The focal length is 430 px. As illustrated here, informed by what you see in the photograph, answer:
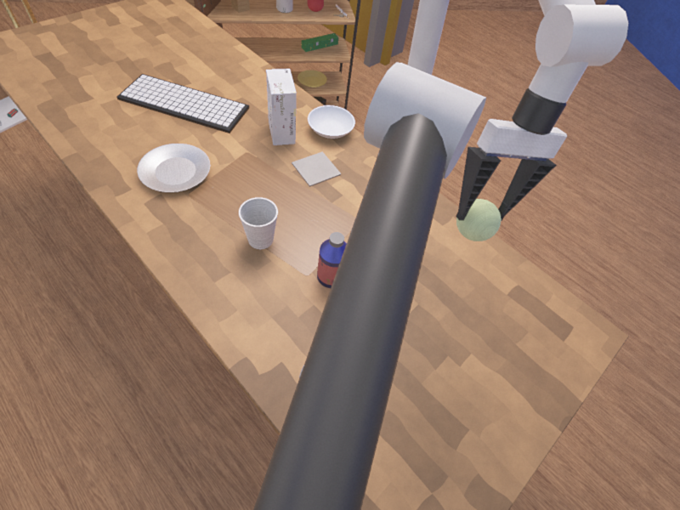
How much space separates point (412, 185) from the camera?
0.963 feet

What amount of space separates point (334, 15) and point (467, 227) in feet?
5.469

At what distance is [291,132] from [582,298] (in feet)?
4.800

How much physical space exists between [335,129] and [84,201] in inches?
50.73

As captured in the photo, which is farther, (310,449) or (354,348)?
(354,348)

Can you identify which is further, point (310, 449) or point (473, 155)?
point (473, 155)

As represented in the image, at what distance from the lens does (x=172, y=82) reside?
129.9 centimetres

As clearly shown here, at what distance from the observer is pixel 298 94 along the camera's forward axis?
135.0cm

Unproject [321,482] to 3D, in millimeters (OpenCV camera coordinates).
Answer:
(-9, 111, 207)

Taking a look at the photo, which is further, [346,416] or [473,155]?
[473,155]

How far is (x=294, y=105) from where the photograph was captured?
1.111m

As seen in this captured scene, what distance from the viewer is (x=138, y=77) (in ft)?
4.255

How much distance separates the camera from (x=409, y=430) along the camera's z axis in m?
0.790

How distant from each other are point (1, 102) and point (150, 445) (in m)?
1.987

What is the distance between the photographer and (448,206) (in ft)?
3.709

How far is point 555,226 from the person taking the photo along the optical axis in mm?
2082

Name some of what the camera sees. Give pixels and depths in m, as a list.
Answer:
- ball (480, 221): 0.637 m
- bottle (330, 258): 0.867 m
- plate (173, 167): 1.109 m
- cup (258, 216): 0.989 m

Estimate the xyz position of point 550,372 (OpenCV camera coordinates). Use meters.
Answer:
(0.437, 0.245, 0.885)
